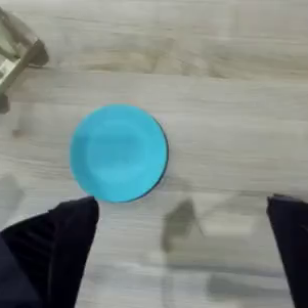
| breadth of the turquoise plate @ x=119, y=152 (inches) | 4.5 |
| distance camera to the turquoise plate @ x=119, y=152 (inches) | 17.2 |
